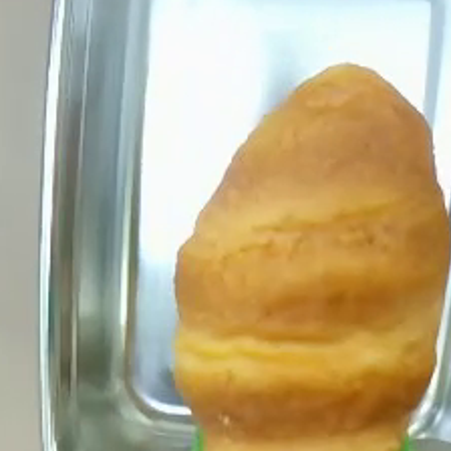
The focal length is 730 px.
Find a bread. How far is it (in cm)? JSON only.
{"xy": [311, 274], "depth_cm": 10.1}
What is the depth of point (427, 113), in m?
0.219
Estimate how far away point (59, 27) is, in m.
0.158
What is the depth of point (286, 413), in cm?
10.0
